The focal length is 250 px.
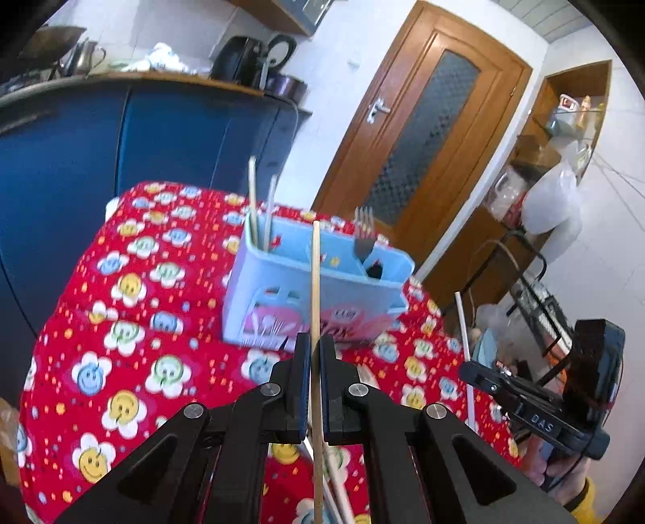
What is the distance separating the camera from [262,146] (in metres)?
1.12

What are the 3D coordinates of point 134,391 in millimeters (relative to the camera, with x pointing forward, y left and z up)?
(142, 144, -91)

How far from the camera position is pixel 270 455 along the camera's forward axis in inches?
6.12

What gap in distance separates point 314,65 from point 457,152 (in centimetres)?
104.2

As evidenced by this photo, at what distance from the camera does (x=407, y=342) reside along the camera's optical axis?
32.7 cm

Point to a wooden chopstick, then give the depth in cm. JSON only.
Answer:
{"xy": [315, 282], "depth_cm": 13.7}

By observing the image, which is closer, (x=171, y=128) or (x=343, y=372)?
(x=343, y=372)

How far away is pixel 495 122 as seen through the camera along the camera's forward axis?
39.72 inches

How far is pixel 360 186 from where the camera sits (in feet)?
4.85

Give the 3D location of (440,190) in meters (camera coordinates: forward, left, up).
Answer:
(1.351, -0.768, 0.538)

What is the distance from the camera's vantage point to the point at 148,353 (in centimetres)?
17.3

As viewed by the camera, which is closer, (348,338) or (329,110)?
(348,338)

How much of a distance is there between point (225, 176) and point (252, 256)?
988 mm

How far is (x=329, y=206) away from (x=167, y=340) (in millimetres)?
1506

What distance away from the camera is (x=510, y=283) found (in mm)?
709

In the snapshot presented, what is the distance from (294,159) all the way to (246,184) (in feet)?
1.56

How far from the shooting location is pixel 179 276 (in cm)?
25.4
